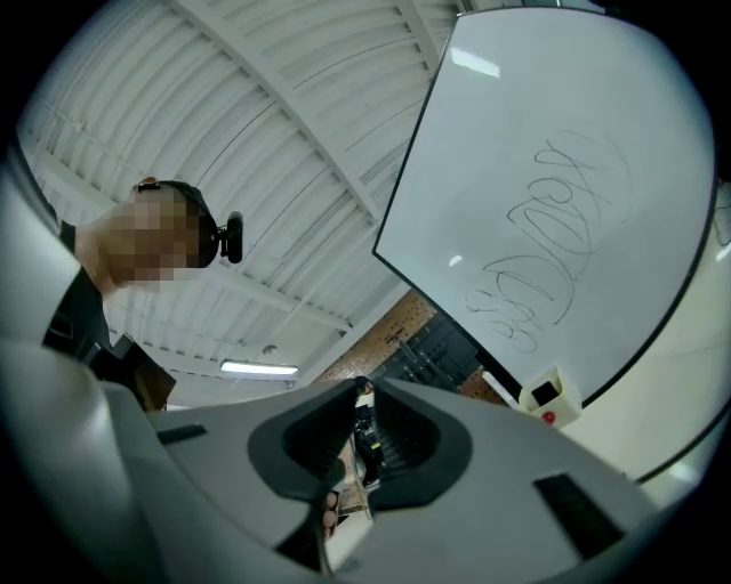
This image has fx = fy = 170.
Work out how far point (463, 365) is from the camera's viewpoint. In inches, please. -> 57.1 inches or so.
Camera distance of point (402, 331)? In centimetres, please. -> Maybe 261.5 centimetres.
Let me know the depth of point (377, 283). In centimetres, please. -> About 302.5 centimetres from the camera.
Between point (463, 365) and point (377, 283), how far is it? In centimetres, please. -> ~192.8 centimetres
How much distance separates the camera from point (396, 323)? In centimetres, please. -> Its depth is about 271.0 centimetres.
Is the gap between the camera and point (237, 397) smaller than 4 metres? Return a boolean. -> true
